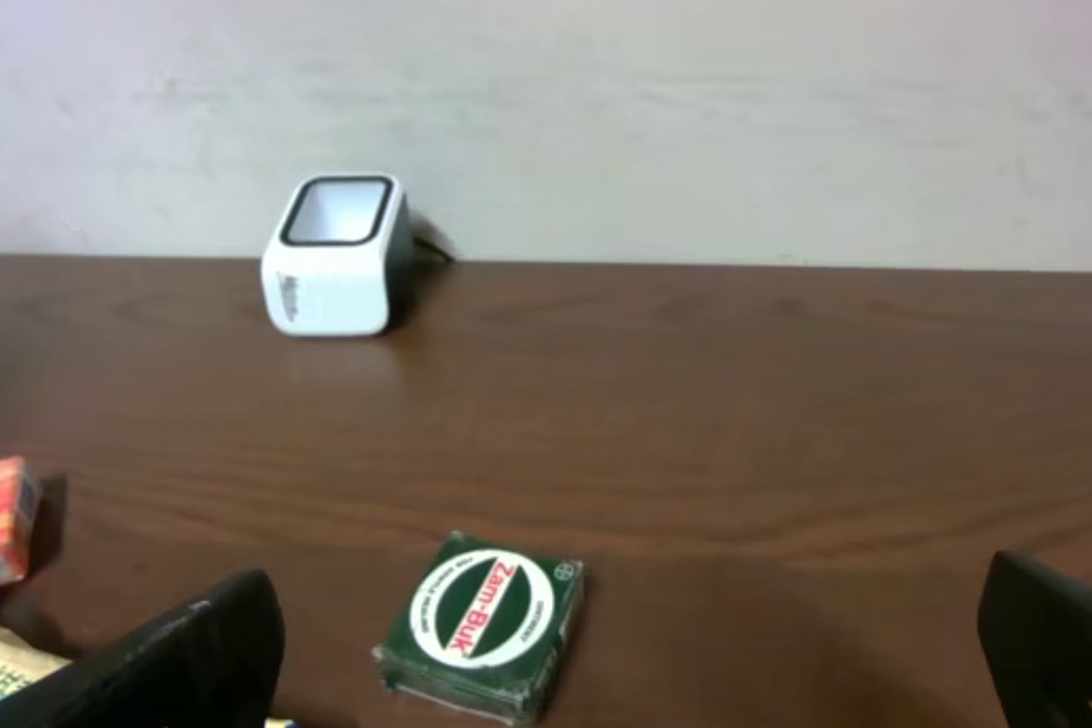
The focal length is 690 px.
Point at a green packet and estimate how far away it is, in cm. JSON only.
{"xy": [470, 652], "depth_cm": 24.9}
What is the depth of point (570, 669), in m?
0.268
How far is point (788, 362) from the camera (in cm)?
46.2
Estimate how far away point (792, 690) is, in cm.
26.0
